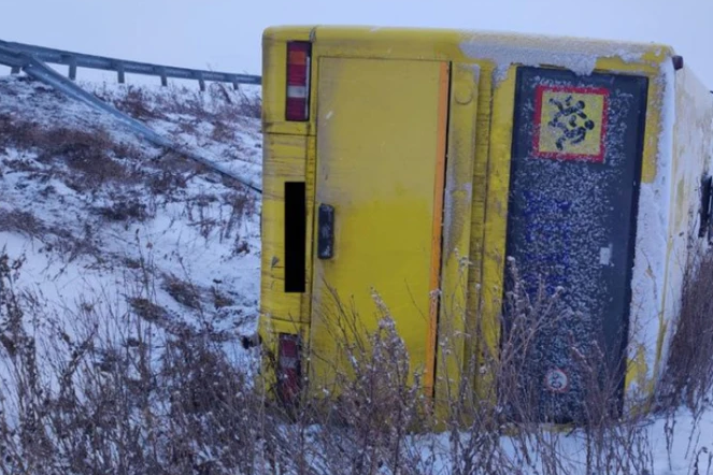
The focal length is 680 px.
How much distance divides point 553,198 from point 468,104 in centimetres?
62

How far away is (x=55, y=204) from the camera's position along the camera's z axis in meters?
6.92

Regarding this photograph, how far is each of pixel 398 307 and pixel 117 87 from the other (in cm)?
1165

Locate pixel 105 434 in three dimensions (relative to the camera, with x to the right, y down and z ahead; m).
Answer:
(-0.98, 0.77, 2.70)

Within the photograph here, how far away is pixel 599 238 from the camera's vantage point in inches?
129

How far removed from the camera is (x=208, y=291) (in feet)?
19.0

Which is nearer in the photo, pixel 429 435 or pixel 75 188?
pixel 429 435

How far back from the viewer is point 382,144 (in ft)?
10.3

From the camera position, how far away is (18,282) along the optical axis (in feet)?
16.1

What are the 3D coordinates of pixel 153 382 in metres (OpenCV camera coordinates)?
(-0.97, 0.69, 3.30)

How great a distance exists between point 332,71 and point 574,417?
2080 millimetres

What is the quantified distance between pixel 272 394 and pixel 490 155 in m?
1.56

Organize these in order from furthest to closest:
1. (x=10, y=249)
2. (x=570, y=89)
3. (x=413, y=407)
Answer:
(x=10, y=249), (x=570, y=89), (x=413, y=407)

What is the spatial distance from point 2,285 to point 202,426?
3.92ft

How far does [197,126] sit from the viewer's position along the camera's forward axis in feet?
41.2

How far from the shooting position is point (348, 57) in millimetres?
3115

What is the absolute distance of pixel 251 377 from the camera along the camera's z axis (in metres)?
3.56

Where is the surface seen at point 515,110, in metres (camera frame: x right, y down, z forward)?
(0.76, -0.61, 3.18)

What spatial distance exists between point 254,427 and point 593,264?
1.79 meters

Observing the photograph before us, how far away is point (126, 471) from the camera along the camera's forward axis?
8.53 ft

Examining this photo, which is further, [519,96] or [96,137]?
[96,137]

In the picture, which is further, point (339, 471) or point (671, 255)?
point (671, 255)

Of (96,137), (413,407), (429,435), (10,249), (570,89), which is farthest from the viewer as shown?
(96,137)
